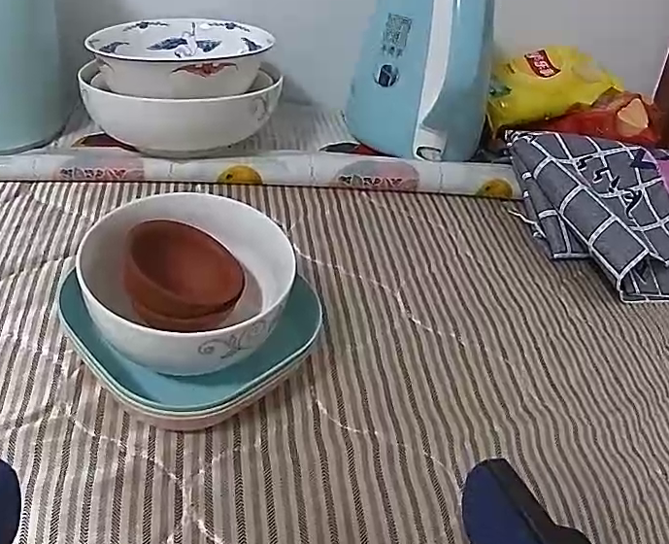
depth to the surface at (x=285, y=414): 13.6 inches
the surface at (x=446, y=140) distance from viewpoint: 22.6 inches
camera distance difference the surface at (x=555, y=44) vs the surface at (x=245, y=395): 15.6 inches
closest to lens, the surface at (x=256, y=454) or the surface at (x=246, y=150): The surface at (x=256, y=454)
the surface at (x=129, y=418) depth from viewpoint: 12.7 inches
